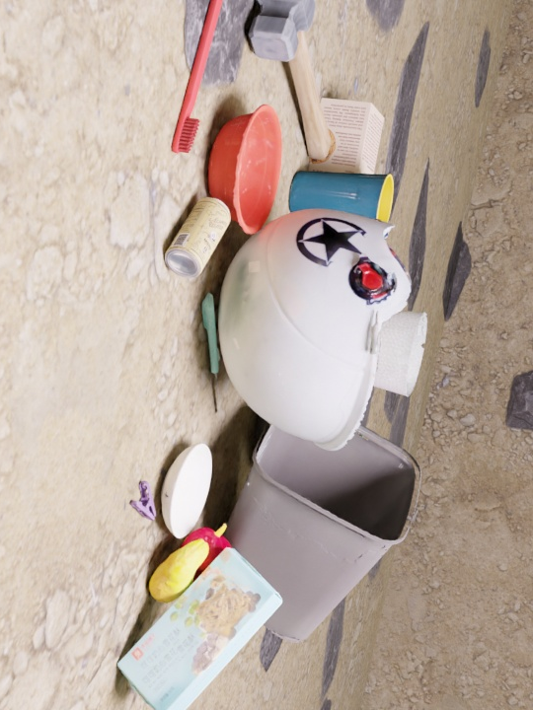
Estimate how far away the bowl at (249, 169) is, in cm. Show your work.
Endpoints: (270, 105), (244, 233)
True size ≈ 13.3 cm
Apparent size = sqrt((270 - 244)^2 + (233 - 105)^2) = 131 px
Focal length ≈ 910 px
Distance = focal length * true size / apparent size = 910 * 13.3 / 131 = 92.4 cm
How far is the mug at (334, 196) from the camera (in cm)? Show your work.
Endpoints: (289, 193), (394, 198)
True size ≈ 13.6 cm
Apparent size = sqrt((394 - 289)^2 + (198 - 193)^2) = 105 px
Distance = focal length * true size / apparent size = 910 * 13.6 / 105 = 117.9 cm
